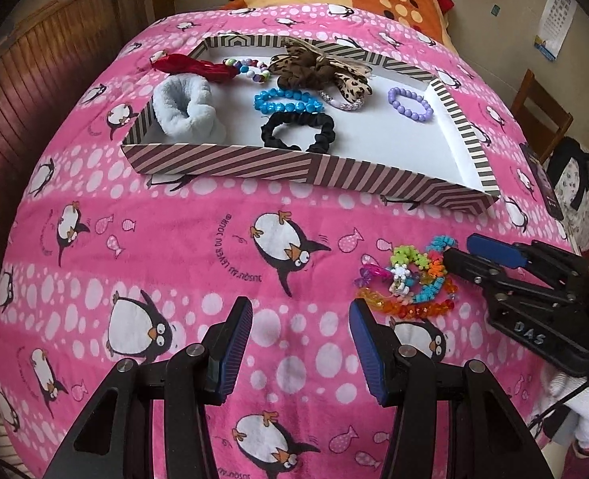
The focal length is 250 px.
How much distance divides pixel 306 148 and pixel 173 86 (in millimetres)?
133

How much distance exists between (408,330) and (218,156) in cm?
18.0

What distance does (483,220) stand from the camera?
204mm

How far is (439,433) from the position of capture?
117 millimetres

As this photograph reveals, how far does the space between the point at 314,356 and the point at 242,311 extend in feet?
0.203

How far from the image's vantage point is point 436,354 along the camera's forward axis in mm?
144

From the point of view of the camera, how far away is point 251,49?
0.259m

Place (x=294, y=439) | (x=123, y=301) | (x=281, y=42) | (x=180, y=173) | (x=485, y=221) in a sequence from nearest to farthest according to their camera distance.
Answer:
(x=294, y=439)
(x=123, y=301)
(x=180, y=173)
(x=485, y=221)
(x=281, y=42)

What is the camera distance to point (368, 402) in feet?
0.422

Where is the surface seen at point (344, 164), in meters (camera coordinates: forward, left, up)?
(0.159, -0.034, 0.051)

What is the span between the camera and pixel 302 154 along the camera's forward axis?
0.153 m

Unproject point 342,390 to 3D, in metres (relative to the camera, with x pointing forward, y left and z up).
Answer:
(0.131, -0.030, -0.094)

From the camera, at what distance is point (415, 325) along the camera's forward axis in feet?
0.502

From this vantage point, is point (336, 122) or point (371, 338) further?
point (336, 122)

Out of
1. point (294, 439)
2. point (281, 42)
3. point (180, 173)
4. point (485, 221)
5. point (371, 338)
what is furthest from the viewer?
point (281, 42)

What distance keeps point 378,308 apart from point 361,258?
0.038m

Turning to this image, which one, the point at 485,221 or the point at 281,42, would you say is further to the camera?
the point at 281,42

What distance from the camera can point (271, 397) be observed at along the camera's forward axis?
0.126m

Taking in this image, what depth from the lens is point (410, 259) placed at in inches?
6.60

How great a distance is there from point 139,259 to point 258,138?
0.138 m

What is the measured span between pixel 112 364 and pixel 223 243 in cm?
12.0

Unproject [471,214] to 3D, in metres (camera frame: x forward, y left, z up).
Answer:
(0.203, -0.180, 0.027)

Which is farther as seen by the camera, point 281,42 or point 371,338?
point 281,42
